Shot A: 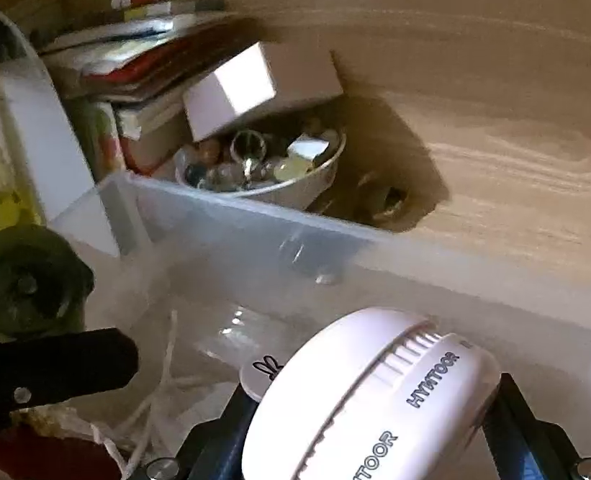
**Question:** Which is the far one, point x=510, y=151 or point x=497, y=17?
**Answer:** point x=510, y=151

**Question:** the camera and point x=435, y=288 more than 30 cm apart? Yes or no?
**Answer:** no

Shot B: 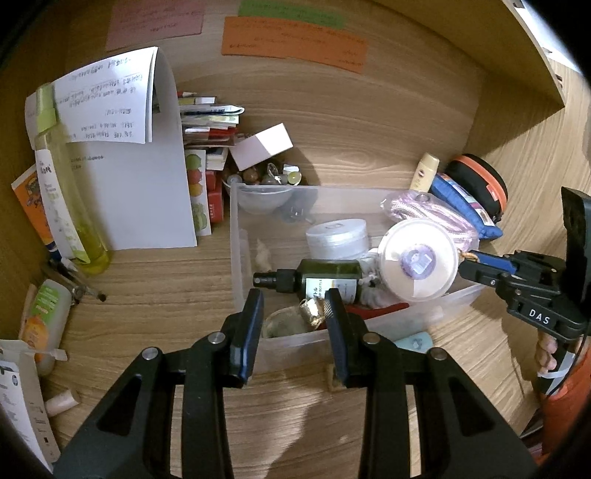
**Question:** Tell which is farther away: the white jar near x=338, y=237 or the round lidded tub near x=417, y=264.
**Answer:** the white jar

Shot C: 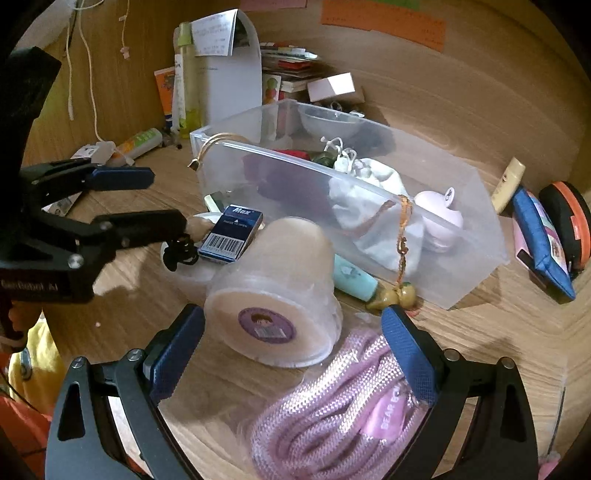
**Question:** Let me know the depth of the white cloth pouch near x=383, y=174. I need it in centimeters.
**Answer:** ~16.6 cm

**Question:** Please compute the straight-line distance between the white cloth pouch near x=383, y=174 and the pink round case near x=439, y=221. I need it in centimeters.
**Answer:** ~7.0 cm

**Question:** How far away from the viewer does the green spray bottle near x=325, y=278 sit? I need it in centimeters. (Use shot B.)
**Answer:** ~18.0 cm

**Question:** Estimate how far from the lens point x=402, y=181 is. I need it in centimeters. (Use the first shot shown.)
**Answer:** ~29.9 cm

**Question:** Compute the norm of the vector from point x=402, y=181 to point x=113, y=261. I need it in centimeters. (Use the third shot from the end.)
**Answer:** ~19.4 cm

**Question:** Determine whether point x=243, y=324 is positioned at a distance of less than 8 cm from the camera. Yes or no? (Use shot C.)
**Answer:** no

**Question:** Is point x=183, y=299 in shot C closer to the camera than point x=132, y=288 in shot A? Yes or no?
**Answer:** yes

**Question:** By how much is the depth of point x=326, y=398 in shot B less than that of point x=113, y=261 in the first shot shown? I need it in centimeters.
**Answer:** 9.7 cm

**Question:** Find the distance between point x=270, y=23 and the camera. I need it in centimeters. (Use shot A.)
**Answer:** ~28.3 cm

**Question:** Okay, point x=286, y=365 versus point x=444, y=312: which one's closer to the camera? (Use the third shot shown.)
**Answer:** point x=286, y=365

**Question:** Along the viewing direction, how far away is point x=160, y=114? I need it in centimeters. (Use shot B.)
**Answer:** ~14.4 cm

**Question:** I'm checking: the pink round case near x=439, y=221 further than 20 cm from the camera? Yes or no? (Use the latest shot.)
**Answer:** no

